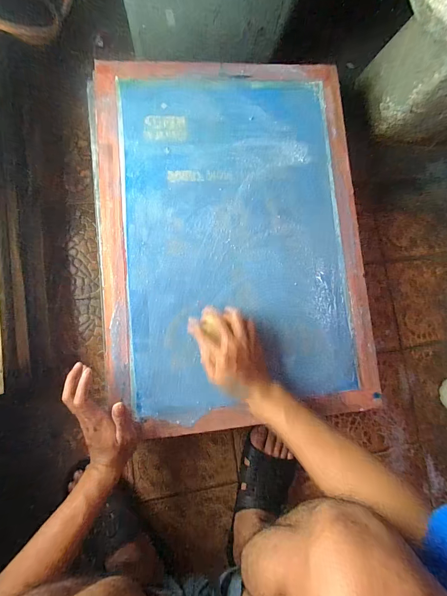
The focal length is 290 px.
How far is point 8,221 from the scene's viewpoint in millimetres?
484

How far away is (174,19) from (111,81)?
0.498ft

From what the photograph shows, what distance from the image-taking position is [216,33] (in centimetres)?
51.1

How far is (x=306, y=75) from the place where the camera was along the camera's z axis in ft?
1.82

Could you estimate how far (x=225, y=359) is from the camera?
442 mm

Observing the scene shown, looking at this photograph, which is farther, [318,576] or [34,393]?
[34,393]

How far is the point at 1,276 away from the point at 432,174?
90.6cm

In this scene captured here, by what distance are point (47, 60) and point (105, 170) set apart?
308 millimetres

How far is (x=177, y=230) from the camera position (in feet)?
1.68

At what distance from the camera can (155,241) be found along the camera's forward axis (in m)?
0.51

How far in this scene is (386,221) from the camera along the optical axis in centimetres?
69.9

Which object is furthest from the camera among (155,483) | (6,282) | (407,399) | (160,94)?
(407,399)

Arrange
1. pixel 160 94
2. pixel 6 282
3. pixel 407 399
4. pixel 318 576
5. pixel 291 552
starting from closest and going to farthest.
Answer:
1. pixel 318 576
2. pixel 291 552
3. pixel 6 282
4. pixel 160 94
5. pixel 407 399

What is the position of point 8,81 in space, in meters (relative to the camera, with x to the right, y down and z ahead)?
(-0.378, -0.381, 0.497)

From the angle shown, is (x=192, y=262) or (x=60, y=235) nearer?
(x=192, y=262)

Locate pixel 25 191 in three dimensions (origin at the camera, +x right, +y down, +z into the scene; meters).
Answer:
(-0.365, -0.198, 0.531)

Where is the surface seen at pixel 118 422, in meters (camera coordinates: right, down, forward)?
(-0.149, 0.176, 0.426)

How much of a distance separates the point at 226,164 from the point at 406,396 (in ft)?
2.04

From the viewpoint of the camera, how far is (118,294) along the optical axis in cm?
49.2

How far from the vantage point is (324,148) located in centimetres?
54.9

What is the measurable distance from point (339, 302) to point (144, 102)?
0.51 metres

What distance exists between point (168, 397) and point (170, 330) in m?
0.11
